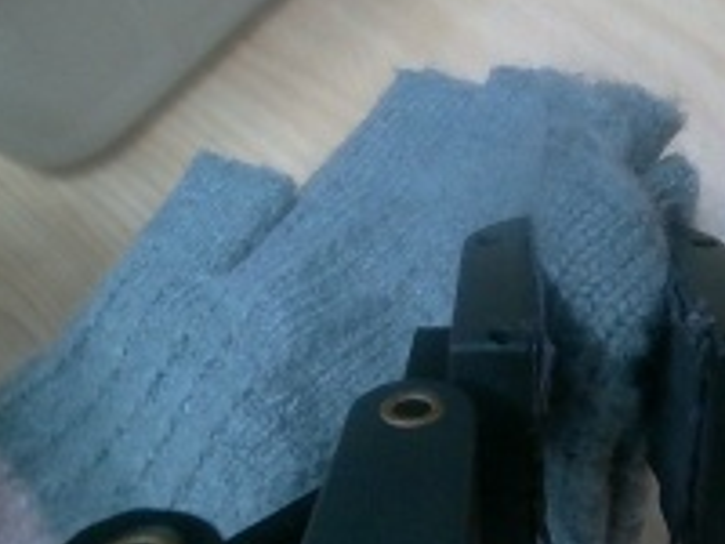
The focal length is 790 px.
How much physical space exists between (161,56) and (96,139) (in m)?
0.033

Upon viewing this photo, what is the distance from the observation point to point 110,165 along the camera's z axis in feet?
0.884

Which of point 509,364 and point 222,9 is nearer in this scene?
point 509,364

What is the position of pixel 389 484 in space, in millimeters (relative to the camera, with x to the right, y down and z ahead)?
(2, 17, 62)

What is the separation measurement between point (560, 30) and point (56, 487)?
175 mm

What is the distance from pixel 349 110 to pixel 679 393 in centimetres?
18.0

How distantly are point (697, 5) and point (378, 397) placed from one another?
19.2 centimetres

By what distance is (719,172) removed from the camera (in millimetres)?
188

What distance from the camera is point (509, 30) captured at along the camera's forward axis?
23.6 cm

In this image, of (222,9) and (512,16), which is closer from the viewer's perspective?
(512,16)

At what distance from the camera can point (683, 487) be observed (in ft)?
0.253

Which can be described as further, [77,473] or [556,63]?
[556,63]

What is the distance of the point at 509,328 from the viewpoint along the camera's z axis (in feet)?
0.249

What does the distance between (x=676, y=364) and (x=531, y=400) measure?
1.9 cm

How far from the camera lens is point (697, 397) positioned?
2.90 inches

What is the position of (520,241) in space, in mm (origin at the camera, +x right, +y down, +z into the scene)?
(20, -4, 96)

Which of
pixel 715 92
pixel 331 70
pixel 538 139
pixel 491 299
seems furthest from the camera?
pixel 331 70

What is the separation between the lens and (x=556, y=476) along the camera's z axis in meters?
0.089

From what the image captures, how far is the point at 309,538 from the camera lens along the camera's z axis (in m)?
0.058

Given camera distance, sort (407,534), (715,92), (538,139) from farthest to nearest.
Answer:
(715,92)
(538,139)
(407,534)

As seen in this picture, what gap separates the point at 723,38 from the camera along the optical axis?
20.6 cm

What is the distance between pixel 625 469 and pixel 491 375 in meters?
0.028

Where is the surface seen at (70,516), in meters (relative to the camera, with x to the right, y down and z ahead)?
(-0.050, 0.043, 0.151)
